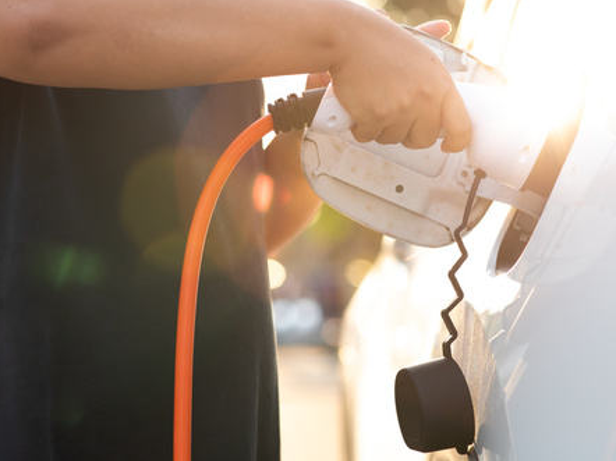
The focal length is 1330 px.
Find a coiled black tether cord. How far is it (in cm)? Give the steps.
Position in the image: (459, 265)
Opposite edges: (445, 357), (475, 170)
Apparent size = √((475 − 445)² + (357 − 170)²) = 189 px
Physical size ≈ 14.3 cm
Depth = focal length × physical size / apparent size = 1330 × 14.3 / 189 = 100.6 cm
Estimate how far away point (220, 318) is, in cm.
117.0
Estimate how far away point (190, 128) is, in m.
1.160
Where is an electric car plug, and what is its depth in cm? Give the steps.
Position in the image: (488, 138)
Opposite edges: (318, 107), (544, 141)
Apparent size = √((544 − 318)² + (141 − 107)²) = 229 px
Physical size ≈ 16.7 cm
Depth = focal length × physical size / apparent size = 1330 × 16.7 / 229 = 97.0 cm
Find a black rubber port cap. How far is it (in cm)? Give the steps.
Position in the image: (434, 407)
Opposite edges: (421, 364), (446, 447)
Apparent size = √((446 − 421)² + (447 − 364)²) = 87 px
Physical size ≈ 6.3 cm
Depth = focal length × physical size / apparent size = 1330 × 6.3 / 87 = 96.3 cm
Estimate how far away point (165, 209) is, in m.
1.140
